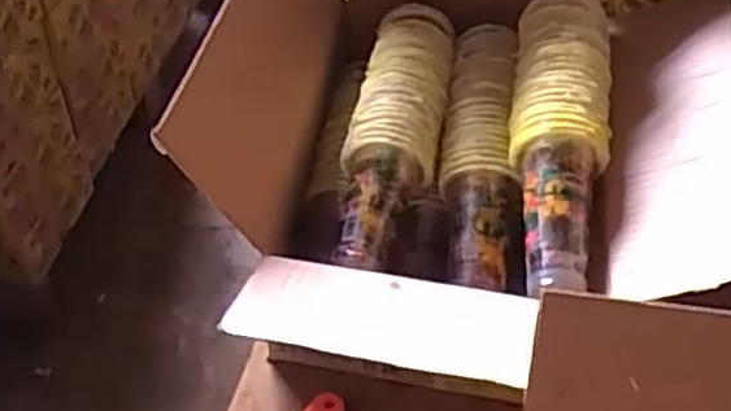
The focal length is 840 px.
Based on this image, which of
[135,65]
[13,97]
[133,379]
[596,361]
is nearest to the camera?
[596,361]

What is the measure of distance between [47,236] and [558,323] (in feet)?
4.090

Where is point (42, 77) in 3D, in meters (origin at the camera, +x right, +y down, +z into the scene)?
(-0.512, -0.204, 1.308)

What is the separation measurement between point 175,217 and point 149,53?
39.8 centimetres

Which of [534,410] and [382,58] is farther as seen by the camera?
[382,58]

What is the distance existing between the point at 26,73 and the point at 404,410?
899mm

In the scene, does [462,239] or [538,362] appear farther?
[462,239]

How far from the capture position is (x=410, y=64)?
2.344 feet

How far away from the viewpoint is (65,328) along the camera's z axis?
4.726 feet

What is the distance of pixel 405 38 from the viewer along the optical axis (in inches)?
29.03

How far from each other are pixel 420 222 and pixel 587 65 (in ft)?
0.617

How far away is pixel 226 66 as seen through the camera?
0.990 metres

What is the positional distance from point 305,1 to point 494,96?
0.298m

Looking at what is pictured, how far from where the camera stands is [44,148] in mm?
1337

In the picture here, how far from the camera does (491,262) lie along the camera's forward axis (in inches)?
24.59

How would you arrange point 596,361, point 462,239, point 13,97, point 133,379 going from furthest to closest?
point 133,379 → point 13,97 → point 462,239 → point 596,361

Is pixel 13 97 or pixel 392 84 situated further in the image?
pixel 13 97

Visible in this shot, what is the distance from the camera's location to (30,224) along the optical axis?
1417mm

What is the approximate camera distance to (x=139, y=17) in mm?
1711

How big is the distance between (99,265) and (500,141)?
1.112 meters

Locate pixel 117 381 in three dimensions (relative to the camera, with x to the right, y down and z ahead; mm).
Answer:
(-423, 299, 1451)

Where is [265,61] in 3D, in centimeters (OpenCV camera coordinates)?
(-11.9, -17.2, 98.4)

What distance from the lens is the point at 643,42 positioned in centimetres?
78.5
